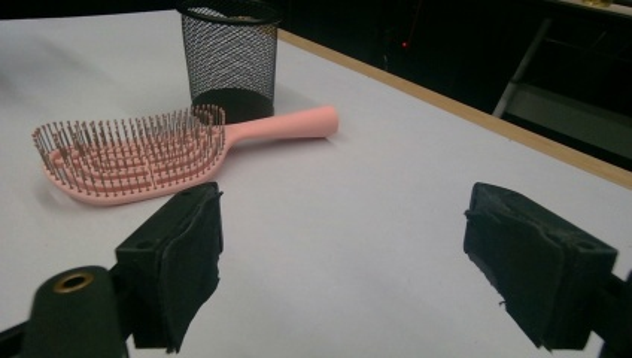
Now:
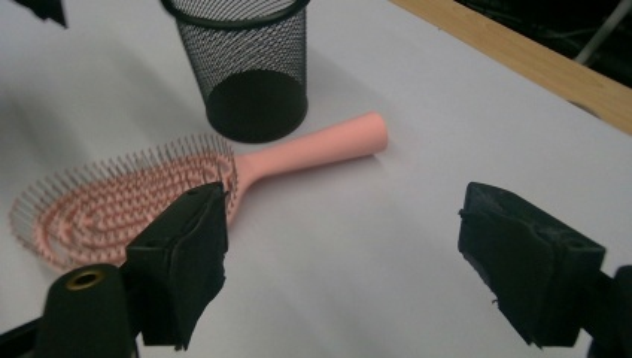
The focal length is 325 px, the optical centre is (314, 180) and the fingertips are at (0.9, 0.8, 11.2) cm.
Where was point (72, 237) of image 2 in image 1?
[79, 169]
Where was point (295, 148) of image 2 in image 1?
[269, 122]
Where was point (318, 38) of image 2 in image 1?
[281, 75]
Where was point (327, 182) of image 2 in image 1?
[292, 152]
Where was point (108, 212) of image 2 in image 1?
[109, 157]
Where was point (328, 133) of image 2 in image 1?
[293, 116]
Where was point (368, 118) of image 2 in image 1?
[323, 108]
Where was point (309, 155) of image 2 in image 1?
[279, 128]
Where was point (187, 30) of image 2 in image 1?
[186, 22]
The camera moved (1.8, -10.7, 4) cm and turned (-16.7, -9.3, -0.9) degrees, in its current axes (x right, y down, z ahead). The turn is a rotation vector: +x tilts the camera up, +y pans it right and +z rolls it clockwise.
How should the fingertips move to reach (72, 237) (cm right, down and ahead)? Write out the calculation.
Same point in image 1: (79, 169)
Lens distortion: small
Corrected for the turn = (79, 169) rotated by (16.7, 9.3, 0.9) degrees = (143, 73)
Disparity in y = 73 - 237 = -164 px
Pixels from centre = 73 - 180 = -107 px
Depth = (focal length · move down - pixels from centre · move ahead) / disparity = (325 · (-10.7) - (-107) · 4) / (-164) = (-3477.5 - (-428)) / (-164) = -3049.5 / (-164) = 18.6 cm
Right of the camera ≈ -14.0 cm
Down from the camera ≈ 3.4 cm
From the fingertips = (right, down, depth) - fingertips = (-14.0, 3.4, 18.6) - (0.9, 0.8, 11.2) = (-14.9, 2.6, 7.4) cm
Between the fingers? no
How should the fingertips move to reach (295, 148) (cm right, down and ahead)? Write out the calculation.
Same point in image 1: (269, 122)
Lens distortion: small
Corrected for the turn = (269, 122) rotated by (16.7, 9.3, 0.9) degrees = (322, 16)
Disparity in y = 16 - 148 = -132 px
Pixels from centre = 16 - 180 = -164 px
Depth = (focal length · move down - pixels from centre · move ahead) / disparity = (325 · (-10.7) - (-164) · 4) / (-132) = (-3477.5 - (-656)) / (-132) = -2821.5 / (-132) = 21.4 cm
Right of the camera = (x - centre x) · depth / focal length = (295 - 314) · 21.4 / 325 = -1.3 cm
Down from the camera = (y - centre y) · depth / focal length = (148 - 180) · 21.4 / 325 = -2.1 cm
From the fingertips = (right, down, depth) - fingertips = (-1.3, -2.1, 21.4) - (0.9, 0.8, 11.2) = (-2.2, -2.9, 10.2) cm
Between the fingers? no
